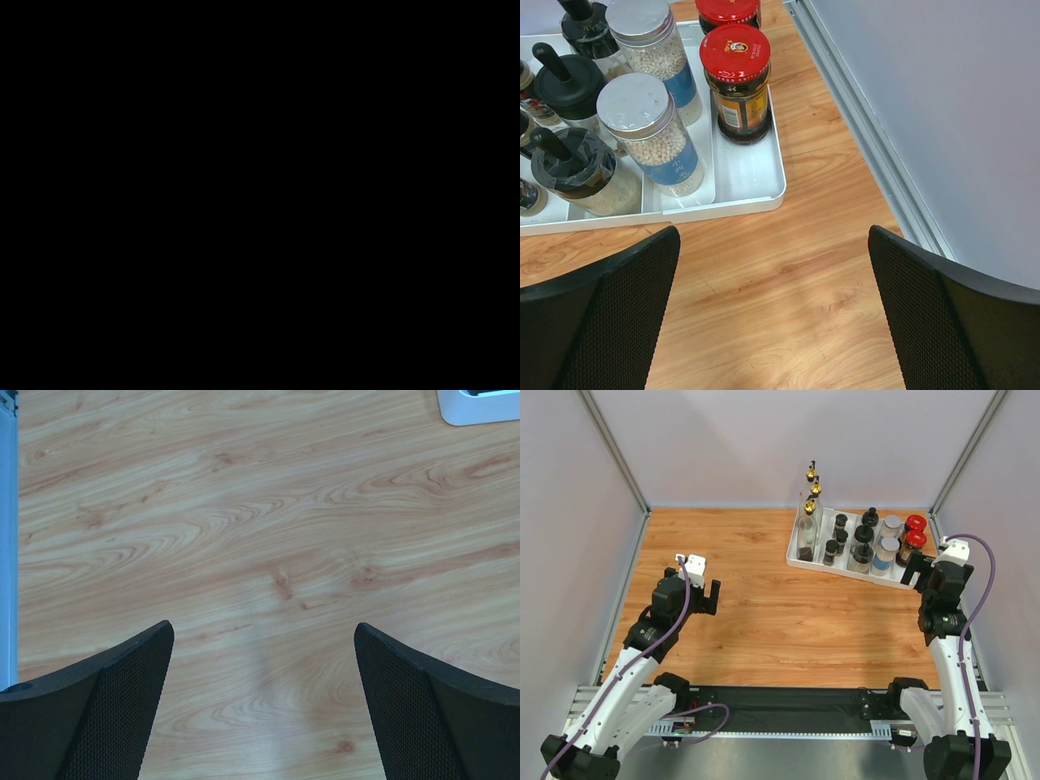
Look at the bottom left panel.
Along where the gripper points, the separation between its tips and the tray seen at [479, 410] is 0.29 m.
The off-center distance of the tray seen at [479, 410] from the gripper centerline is 0.23 m right.
